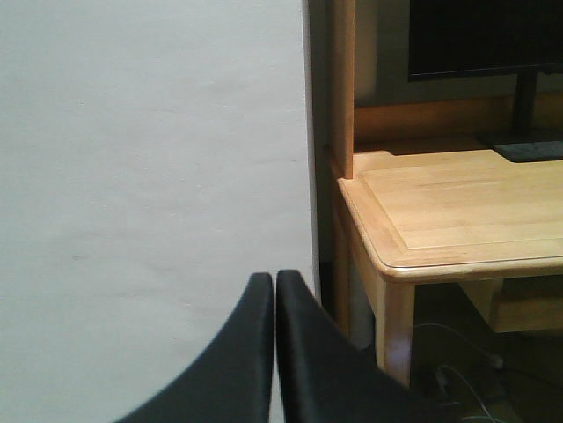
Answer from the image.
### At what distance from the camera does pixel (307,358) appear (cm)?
7.6 centimetres

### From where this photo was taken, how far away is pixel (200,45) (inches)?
27.6 inches

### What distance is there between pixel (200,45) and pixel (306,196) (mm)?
318 millimetres

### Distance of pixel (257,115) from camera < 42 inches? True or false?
true

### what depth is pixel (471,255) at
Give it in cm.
52.9 centimetres

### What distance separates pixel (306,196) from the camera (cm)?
80.1 centimetres

